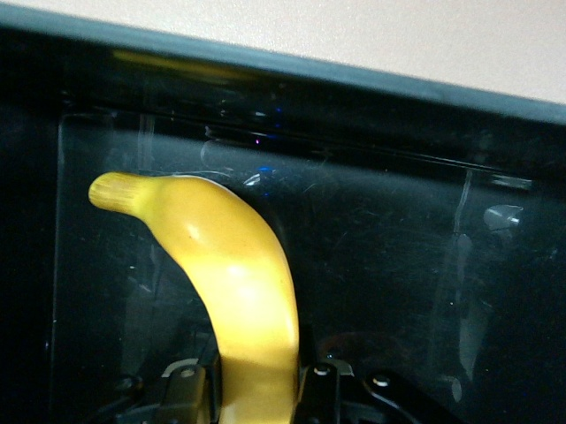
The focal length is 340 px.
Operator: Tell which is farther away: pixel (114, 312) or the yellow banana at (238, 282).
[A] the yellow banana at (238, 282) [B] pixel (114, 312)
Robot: B
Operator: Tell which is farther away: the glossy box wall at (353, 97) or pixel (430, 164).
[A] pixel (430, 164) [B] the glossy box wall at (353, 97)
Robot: A
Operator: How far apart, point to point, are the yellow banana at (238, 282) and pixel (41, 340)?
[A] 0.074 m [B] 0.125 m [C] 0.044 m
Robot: B
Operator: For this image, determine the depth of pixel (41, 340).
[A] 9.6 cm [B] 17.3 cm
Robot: B
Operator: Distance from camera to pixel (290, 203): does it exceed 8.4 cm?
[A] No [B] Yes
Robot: B
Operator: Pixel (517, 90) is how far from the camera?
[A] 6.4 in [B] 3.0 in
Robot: A
